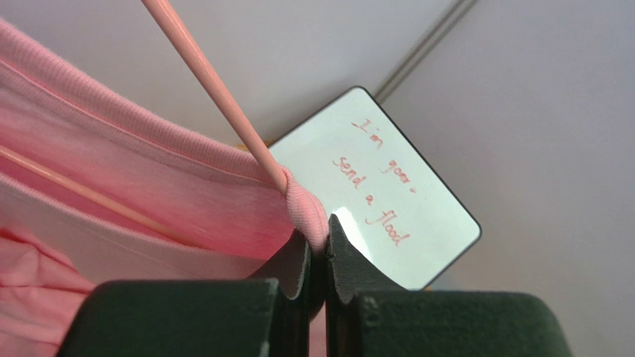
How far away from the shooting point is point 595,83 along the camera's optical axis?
522 mm

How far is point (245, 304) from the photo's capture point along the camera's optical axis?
3.2cm

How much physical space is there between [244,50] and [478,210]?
0.580m

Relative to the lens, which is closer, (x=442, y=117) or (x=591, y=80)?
(x=591, y=80)

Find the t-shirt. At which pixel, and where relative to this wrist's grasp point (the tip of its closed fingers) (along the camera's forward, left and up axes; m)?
(149, 201), offset (0.018, 0.089, 0.009)

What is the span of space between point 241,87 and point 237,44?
0.306 feet

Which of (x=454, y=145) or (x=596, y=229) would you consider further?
(x=454, y=145)

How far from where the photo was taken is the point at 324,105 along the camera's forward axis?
2.473 ft

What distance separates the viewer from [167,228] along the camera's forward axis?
6.90 inches

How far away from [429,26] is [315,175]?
40.3cm

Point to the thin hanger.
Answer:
(216, 89)

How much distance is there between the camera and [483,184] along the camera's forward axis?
0.694 m

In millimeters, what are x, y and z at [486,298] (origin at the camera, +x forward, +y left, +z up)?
(33, -17, -12)

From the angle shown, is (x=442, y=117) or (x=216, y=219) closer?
(x=216, y=219)

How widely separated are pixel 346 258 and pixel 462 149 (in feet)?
2.277

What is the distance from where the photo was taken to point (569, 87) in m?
0.549

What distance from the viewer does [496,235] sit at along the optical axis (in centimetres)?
69.5

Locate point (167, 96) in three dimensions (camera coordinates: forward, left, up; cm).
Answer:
(48.6, 23.4, 12.9)

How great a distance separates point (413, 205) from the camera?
0.664m
